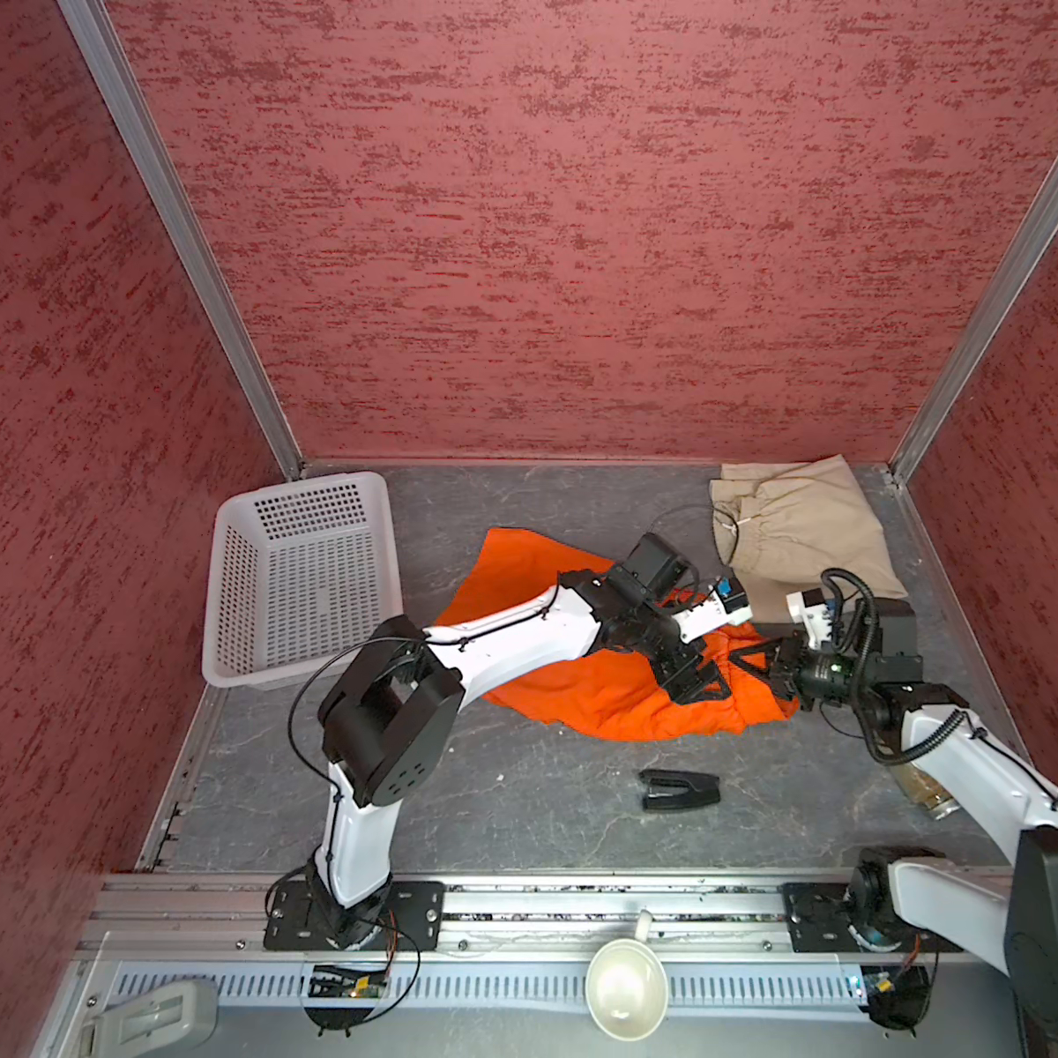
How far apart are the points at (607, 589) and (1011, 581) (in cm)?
70.8
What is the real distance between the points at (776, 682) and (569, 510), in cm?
52.3
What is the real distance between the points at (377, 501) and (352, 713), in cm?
59.2
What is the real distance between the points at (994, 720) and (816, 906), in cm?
42.3
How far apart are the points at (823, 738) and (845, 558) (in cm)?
32.4
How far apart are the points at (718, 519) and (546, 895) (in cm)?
64.6
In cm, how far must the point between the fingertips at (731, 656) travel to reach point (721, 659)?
1.4
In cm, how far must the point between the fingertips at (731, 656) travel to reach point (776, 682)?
9.1
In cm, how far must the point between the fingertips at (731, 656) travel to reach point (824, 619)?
12.8
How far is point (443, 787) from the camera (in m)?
0.854
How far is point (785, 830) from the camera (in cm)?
82.4
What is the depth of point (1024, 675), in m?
0.947
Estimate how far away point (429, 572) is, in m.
1.075
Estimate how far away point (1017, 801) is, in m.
0.487
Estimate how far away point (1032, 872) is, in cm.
44.6
